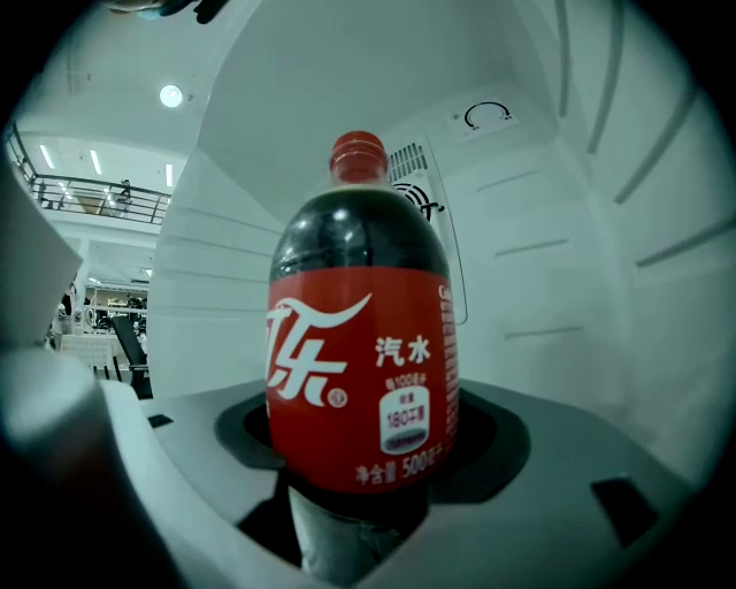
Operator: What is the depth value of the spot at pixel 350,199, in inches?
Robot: ~2.6 in
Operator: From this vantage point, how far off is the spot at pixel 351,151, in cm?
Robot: ~8.3 cm
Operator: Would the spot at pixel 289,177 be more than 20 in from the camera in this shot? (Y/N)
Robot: N
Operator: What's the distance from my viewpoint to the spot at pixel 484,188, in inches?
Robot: ~4.4 in
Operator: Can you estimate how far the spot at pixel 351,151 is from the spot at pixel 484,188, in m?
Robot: ~0.105 m
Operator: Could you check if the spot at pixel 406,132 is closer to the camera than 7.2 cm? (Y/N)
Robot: N
